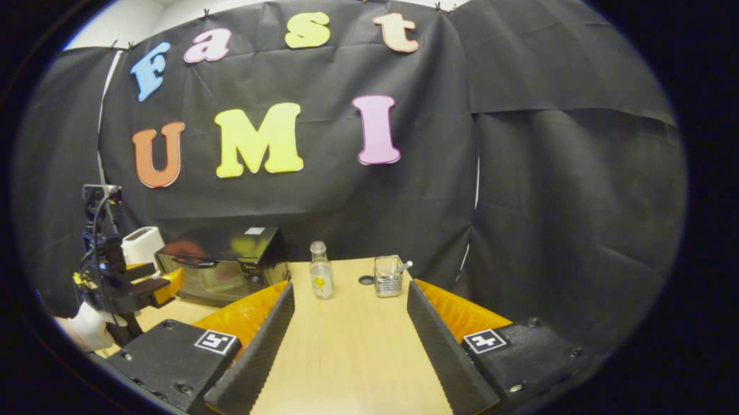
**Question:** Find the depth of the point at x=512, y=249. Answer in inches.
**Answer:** 28.6 in

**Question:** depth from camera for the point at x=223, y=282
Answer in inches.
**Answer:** 17.4 in

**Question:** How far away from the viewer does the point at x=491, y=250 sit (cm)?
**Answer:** 84.2 cm

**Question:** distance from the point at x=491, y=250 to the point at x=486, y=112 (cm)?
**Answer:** 64.8 cm

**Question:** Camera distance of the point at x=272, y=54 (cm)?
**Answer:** 68.3 cm

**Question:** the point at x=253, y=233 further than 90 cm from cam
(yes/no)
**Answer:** no

